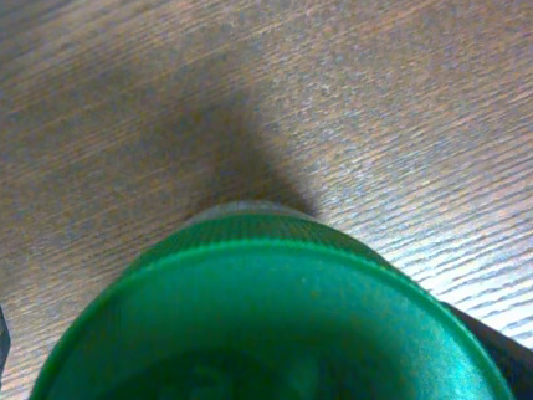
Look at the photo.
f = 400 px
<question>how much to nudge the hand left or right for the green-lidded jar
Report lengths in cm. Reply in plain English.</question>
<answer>Estimate: 0.6 cm to the right.</answer>
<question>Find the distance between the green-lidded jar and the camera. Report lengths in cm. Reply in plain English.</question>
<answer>Around 5.1 cm.</answer>
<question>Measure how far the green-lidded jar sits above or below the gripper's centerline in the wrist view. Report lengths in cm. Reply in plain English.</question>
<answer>3.4 cm up in the tool frame.</answer>
